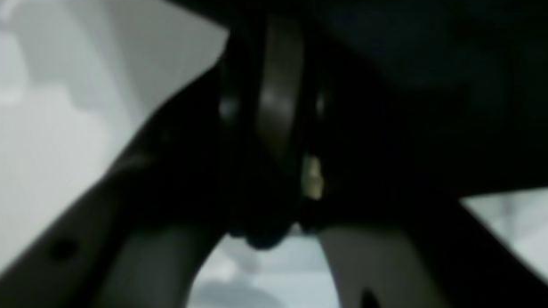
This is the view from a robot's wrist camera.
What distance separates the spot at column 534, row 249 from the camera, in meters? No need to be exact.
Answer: Its depth is about 0.21 m.
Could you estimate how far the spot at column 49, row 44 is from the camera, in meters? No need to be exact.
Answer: 0.13 m.
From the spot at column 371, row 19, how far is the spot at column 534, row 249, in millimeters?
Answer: Best guess: 139 mm.
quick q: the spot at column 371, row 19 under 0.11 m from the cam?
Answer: no
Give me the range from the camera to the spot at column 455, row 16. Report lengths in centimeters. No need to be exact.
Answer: Approximately 14 cm.
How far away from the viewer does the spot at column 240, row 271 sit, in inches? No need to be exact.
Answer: 8 in from the camera.
